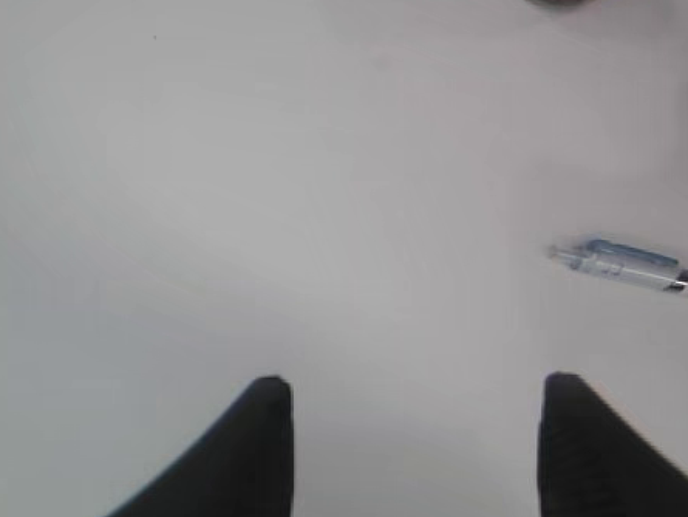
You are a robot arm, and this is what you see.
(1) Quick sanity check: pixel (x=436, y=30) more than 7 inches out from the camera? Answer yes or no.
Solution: Yes.
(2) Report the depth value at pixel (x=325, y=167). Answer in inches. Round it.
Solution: 12 inches.
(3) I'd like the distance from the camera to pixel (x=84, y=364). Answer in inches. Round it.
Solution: 11 inches.
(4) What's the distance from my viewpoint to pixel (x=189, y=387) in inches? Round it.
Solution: 11 inches.
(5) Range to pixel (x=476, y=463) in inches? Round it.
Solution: 12 inches.
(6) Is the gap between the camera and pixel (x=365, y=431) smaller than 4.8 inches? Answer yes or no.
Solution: No.
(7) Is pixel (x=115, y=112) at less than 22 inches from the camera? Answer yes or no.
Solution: Yes.
